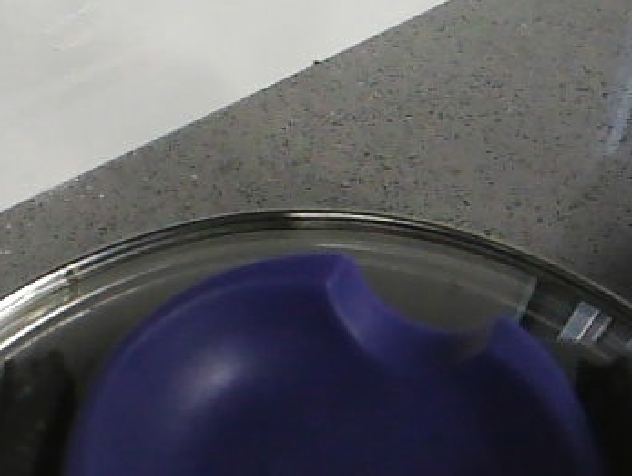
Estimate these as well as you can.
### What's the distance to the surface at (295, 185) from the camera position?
42.6 centimetres

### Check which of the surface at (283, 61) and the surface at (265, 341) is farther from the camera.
the surface at (283, 61)

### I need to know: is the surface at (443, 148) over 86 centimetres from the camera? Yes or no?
no

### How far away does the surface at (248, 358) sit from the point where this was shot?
10.7 centimetres

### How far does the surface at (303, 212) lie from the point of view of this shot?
18.9 centimetres

